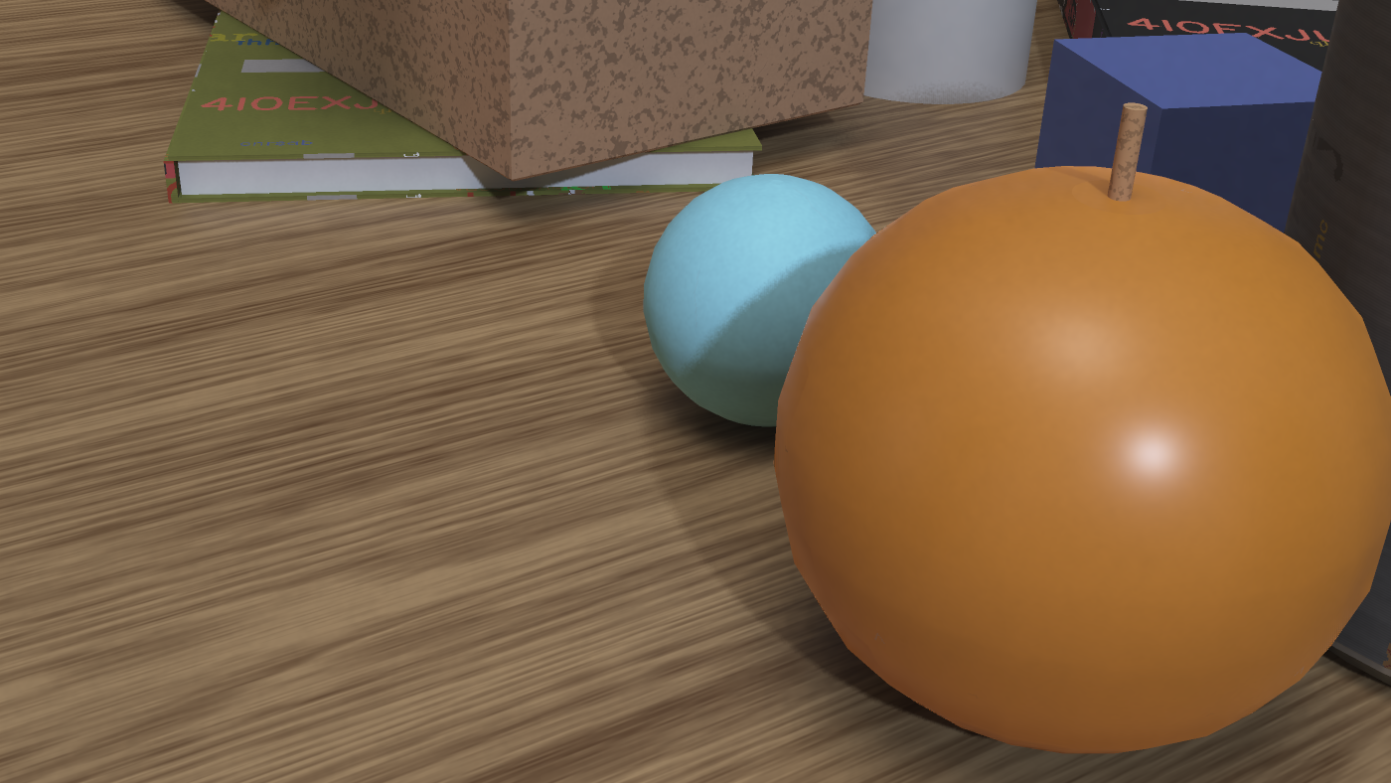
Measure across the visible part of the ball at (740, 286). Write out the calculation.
Actual size ≈ 3.7 cm
Edges: (685, 393), (797, 177)
Apparent size = √((797 - 685)² + (393 - 177)²) = 243 px
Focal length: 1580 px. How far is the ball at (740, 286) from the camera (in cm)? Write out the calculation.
Distance = focal length × actual size / apparent size = 1580 × 3.7 / 243 = 24.1 cm
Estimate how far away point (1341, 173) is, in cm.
19.0
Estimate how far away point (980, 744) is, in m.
0.19
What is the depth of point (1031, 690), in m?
0.16
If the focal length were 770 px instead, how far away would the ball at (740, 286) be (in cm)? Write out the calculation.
Distance = focal length × actual size / apparent size = 770 × 3.7 / 243 = 11.7 cm
